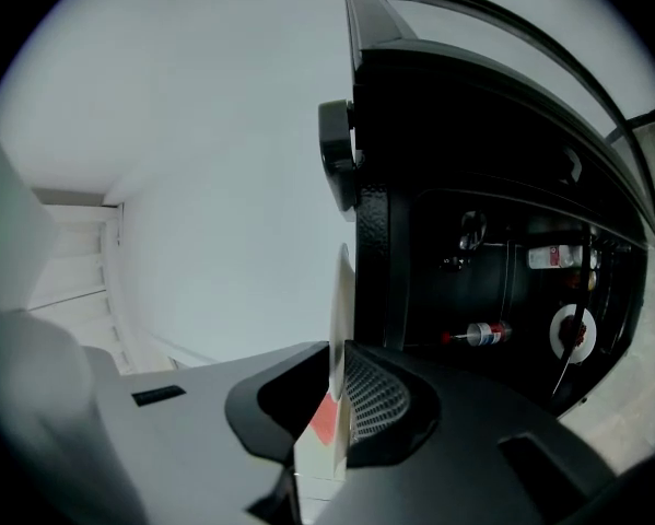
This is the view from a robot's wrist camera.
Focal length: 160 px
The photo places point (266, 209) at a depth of 469 mm.
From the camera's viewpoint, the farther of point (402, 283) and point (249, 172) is point (249, 172).
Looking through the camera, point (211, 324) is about 599 mm away.
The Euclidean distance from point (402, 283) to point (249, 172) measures 549 mm.
